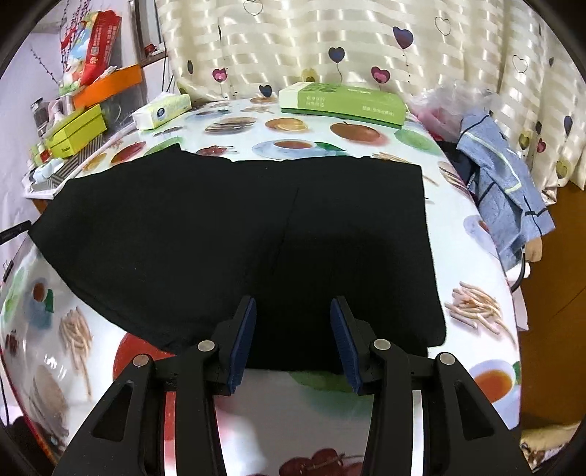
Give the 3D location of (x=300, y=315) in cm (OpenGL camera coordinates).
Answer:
(0.6, -4.1, -12.9)

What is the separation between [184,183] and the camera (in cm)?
21.2

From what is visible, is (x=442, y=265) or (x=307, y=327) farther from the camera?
(x=442, y=265)

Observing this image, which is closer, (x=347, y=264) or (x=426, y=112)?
(x=347, y=264)

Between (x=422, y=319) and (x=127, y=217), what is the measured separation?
27.2 cm

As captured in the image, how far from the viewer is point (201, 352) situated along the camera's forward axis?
0.07 meters

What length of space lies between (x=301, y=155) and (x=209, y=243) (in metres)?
0.17

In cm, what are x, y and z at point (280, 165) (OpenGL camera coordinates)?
(-1.1, 8.4, -22.5)

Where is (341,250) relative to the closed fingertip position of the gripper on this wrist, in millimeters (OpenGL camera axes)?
(35, 34, -27)

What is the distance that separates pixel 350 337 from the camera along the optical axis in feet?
0.27

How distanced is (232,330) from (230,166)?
19.1 centimetres

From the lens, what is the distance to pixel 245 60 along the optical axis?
0.41 meters

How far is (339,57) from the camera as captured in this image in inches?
15.48

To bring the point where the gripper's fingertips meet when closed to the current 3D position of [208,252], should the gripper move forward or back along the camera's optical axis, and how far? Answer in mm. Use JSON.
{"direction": "forward", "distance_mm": 28}

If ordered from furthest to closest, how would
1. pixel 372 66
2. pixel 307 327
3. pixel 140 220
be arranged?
pixel 372 66 → pixel 140 220 → pixel 307 327

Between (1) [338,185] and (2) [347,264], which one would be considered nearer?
(2) [347,264]

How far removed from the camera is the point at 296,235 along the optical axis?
0.17 meters

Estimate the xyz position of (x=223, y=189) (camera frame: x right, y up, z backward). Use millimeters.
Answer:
(-63, 54, -201)

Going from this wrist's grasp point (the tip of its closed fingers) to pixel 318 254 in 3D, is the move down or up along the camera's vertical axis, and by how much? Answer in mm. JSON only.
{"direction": "up", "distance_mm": 31}

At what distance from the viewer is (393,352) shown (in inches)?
2.72

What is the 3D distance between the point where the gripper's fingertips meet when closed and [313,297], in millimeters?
15

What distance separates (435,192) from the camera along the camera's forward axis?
0.692ft

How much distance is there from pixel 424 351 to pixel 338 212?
0.12m

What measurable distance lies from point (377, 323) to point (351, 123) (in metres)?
0.34

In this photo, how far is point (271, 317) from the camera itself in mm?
128

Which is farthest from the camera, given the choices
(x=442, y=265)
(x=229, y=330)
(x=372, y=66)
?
(x=372, y=66)

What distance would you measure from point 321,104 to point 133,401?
446 mm
